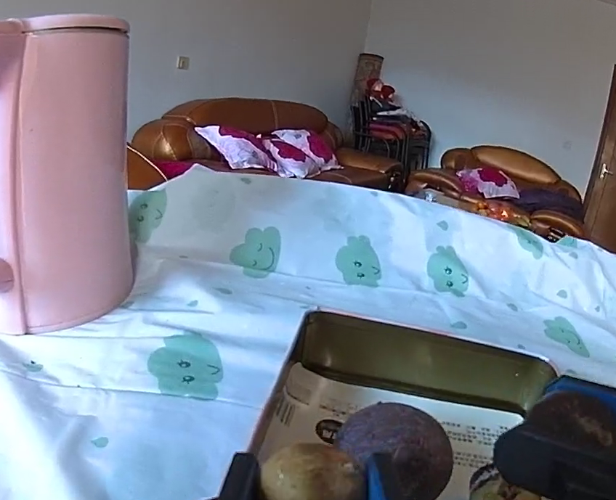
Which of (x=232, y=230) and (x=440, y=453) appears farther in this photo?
(x=232, y=230)

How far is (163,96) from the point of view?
8.825 ft

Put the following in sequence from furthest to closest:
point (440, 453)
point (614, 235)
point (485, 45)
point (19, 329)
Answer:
point (485, 45) > point (614, 235) > point (19, 329) > point (440, 453)

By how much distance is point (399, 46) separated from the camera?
4475 mm

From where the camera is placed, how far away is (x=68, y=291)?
0.273m

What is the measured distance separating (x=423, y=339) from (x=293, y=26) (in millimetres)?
3903

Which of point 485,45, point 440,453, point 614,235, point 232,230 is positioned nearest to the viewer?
point 440,453

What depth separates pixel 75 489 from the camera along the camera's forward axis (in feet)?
0.484

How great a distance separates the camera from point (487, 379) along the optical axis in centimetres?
24.2

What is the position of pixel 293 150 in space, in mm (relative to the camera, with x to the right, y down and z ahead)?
(-94, -679, 2961)

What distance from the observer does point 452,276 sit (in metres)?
0.429

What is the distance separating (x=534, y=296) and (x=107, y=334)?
414 millimetres

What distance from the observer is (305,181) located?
472 millimetres

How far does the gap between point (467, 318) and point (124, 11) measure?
8.833 ft

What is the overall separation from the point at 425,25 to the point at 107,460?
16.531ft

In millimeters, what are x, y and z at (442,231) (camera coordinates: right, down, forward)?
(140, -23, 456)

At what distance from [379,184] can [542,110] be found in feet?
6.734

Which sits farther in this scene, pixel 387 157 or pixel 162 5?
pixel 387 157

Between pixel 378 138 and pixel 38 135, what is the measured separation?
4.189 metres

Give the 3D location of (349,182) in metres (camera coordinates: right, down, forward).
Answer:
(0.281, -0.477, 3.077)

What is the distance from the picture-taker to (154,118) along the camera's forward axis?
2.678 metres

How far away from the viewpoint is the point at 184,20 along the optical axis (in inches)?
103.49
